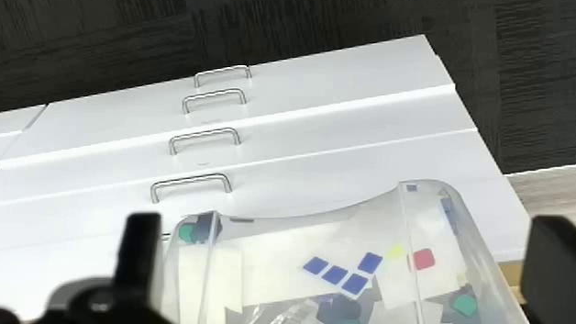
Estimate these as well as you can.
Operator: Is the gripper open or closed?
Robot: The gripper is open, with its dark fingers spread wide apart.
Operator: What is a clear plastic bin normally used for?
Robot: It is normally used for storing and carrying items.
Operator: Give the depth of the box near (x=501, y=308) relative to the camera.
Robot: 40.3 centimetres.
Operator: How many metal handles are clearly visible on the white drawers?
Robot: There are four metal handles clearly visible.
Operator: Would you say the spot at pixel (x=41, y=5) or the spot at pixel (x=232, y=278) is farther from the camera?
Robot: The spot at pixel (x=41, y=5).
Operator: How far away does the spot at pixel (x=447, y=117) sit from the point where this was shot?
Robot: 98.1 centimetres.
